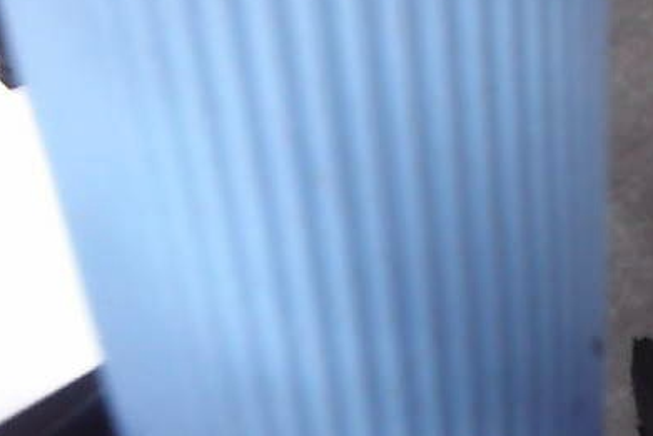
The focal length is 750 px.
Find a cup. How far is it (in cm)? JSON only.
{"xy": [329, 223], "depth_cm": 6.8}
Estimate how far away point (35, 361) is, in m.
0.340
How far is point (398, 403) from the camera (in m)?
0.073
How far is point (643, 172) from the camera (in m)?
0.311
